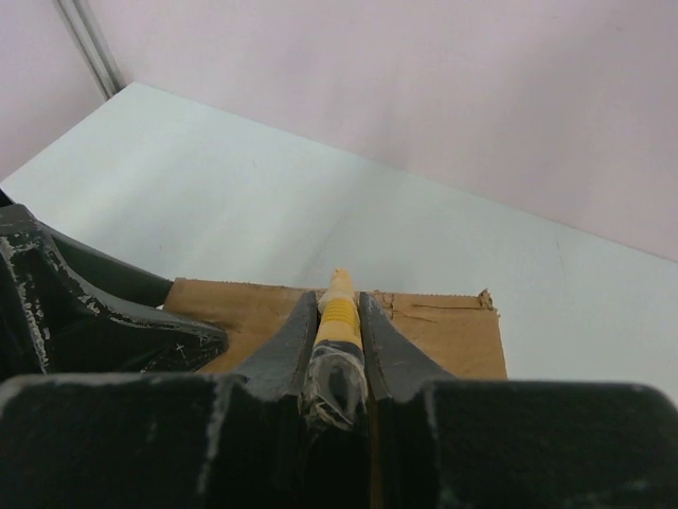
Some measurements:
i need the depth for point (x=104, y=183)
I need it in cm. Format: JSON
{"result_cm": 53.8}

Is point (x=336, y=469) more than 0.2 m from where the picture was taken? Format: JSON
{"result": false}

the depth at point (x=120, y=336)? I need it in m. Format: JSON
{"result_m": 0.158}

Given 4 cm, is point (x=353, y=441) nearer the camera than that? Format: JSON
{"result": false}

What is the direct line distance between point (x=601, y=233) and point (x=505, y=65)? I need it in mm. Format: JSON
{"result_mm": 239}

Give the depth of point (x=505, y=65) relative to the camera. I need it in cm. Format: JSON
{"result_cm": 39.9}

